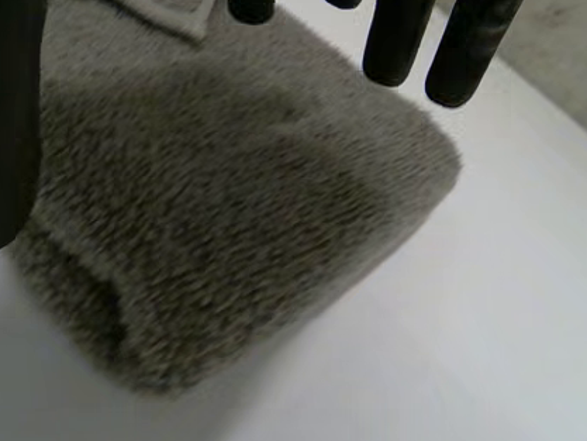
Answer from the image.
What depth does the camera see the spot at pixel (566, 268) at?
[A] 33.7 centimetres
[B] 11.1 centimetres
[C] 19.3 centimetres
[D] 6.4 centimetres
[A]
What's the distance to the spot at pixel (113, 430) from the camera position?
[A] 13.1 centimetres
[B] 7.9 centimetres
[A]
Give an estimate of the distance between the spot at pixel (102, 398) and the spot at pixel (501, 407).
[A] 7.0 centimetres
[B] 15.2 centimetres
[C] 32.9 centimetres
[B]
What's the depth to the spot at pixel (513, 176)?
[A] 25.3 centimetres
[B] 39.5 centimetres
[B]
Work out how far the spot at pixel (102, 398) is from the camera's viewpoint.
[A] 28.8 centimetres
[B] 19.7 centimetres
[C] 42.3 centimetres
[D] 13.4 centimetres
[D]
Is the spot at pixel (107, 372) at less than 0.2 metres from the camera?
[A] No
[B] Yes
[B]
